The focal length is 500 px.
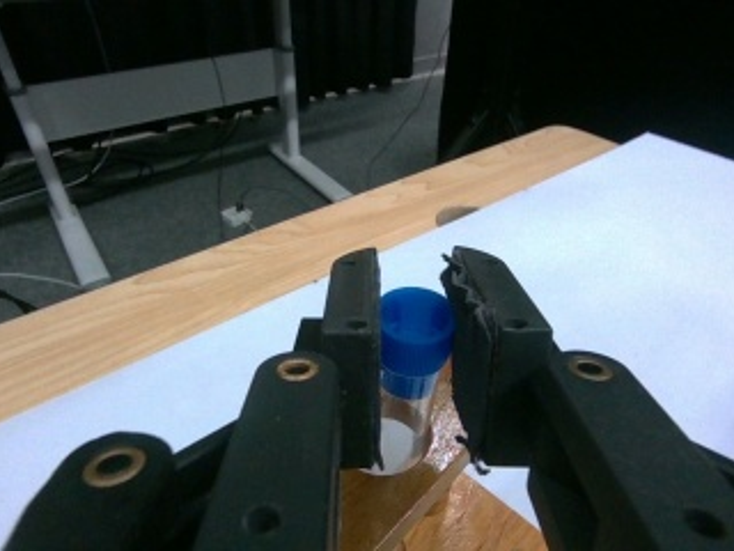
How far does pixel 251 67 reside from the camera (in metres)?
1.55

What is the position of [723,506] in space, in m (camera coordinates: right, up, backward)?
(0.034, -0.022, -0.046)

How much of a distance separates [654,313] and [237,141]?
1.85 meters

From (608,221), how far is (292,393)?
356 mm

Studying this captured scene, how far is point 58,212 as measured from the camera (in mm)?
1380

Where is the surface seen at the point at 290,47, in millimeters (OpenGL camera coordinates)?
(-237, 703, -1523)

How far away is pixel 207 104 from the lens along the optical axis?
1539mm

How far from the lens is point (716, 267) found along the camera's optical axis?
1.056 ft

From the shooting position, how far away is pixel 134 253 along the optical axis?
1.34 meters

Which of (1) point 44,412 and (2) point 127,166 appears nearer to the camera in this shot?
(1) point 44,412

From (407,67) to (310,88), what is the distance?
554mm

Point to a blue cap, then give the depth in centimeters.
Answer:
(409, 368), 8.8 centimeters

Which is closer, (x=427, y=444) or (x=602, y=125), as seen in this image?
(x=427, y=444)

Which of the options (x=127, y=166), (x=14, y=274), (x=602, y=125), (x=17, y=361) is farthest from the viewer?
(x=127, y=166)

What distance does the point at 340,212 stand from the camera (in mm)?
399

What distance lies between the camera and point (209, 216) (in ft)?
4.91

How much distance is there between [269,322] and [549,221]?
216 millimetres

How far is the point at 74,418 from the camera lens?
22.0 cm
